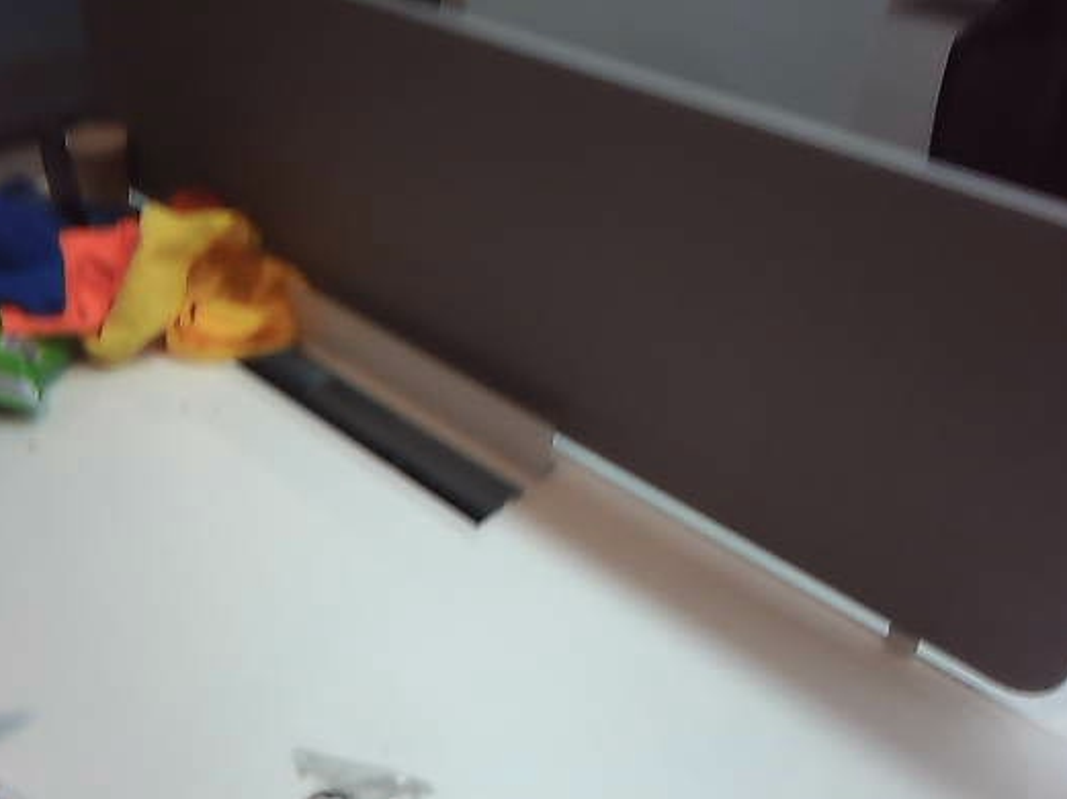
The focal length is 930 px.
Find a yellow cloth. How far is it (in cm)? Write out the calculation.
Pixel: (177, 236)
Endpoints: (87, 349), (201, 212)
Span in pixels = sqrt((201 - 87)^2 + (349 - 212)^2) = 178 px
Real span ≈ 18.1 cm
Distance from the camera = focal length * real span / span in pixels = 930 * 18.1 / 178 = 94.6 cm
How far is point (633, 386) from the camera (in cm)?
79.1
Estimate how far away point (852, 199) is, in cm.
60.0
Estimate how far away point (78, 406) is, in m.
0.91
